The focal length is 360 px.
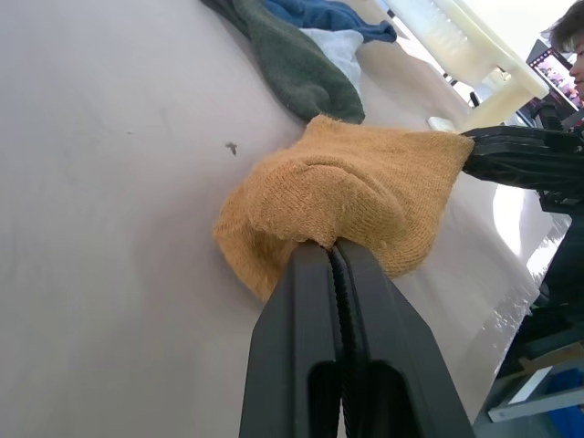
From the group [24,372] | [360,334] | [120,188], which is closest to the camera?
[360,334]

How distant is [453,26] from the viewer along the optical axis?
35.0 centimetres

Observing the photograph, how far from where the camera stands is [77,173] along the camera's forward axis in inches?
5.27

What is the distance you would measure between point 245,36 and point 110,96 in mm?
158

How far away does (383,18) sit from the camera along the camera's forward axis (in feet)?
1.57

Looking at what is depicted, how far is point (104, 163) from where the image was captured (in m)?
0.14

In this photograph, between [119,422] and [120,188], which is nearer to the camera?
[119,422]

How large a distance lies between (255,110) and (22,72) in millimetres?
123

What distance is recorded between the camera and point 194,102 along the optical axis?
0.20m

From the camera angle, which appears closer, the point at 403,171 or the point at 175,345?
the point at 175,345

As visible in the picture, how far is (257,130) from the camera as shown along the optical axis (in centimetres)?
22.1

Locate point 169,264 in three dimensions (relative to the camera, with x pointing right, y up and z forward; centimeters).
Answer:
(-4.5, -1.6, 13.3)

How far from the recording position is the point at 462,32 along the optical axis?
1.133ft

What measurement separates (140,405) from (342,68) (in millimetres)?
302

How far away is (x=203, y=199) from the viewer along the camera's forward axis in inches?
6.36

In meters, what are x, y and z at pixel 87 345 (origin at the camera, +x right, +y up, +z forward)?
(-0.059, -0.036, 0.103)

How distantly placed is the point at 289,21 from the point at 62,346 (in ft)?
1.10

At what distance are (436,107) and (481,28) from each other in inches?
6.48

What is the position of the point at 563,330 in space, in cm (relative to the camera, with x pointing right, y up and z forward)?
(63.2, -25.4, 83.2)

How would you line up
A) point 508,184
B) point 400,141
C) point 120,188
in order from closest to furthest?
point 120,188
point 400,141
point 508,184

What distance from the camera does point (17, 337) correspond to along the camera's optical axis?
0.10m

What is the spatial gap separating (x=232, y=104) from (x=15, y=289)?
156 millimetres

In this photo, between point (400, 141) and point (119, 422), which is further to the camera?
point (400, 141)
